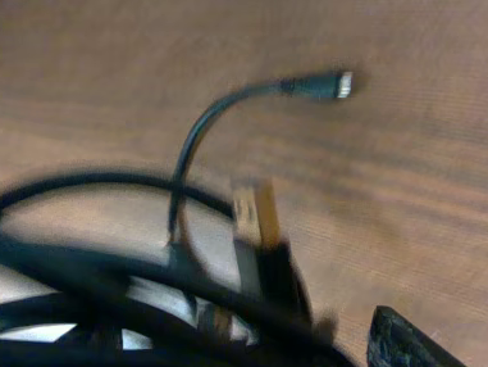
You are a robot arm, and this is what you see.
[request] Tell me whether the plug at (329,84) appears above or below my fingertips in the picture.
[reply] In the picture, the plug at (329,84) is above the fingertips.
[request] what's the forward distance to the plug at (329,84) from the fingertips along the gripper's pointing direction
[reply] Something like 17.4 cm.
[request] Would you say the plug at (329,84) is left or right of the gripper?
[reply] Right for the plug at (329,84).
